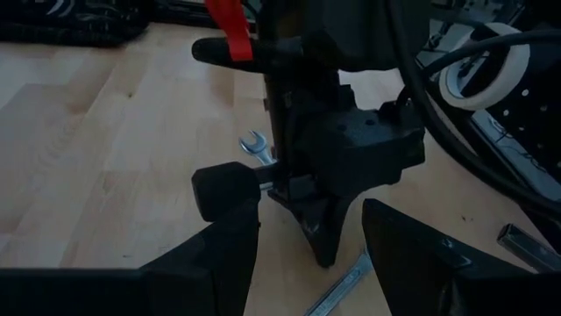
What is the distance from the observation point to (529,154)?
355 mm

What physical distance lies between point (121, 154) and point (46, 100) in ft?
0.440

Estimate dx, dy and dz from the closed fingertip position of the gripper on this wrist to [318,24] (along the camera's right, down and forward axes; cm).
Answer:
(0.6, -8.0, 2.1)

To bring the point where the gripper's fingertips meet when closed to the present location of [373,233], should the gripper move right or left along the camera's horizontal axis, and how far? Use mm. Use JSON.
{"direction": "right", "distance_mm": 20}

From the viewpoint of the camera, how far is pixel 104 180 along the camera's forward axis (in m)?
0.271

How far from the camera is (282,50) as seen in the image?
18.0 centimetres

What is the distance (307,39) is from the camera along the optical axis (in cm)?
14.7

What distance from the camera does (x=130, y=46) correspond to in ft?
1.470

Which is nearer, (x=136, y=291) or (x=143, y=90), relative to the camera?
(x=136, y=291)

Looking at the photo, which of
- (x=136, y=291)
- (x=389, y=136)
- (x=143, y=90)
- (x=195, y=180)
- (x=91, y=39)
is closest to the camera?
(x=136, y=291)

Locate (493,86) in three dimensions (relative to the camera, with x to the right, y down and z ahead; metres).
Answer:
(0.236, -0.082, 0.316)

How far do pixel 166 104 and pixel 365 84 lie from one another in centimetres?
32.2

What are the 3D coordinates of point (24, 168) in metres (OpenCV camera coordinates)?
(-0.244, 0.008, 0.266)

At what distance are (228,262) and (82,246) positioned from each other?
0.219 metres

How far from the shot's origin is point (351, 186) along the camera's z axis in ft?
0.566

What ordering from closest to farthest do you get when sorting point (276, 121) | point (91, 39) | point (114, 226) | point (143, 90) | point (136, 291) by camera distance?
point (136, 291), point (276, 121), point (114, 226), point (143, 90), point (91, 39)

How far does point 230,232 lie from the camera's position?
7.6 centimetres

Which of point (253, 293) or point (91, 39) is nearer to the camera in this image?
point (253, 293)

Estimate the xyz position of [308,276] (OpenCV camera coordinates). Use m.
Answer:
(0.021, 0.098, 0.239)

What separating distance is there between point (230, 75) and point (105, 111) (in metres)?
0.181

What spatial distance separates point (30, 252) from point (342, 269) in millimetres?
249

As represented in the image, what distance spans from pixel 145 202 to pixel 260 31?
181mm

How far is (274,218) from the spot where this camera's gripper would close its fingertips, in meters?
0.170

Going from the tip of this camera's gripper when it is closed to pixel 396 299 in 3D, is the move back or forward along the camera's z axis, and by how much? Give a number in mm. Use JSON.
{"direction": "back", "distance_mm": 29}

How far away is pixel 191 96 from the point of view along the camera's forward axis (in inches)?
15.13

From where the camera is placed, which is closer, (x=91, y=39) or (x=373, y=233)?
(x=373, y=233)

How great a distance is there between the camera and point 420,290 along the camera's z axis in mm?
68
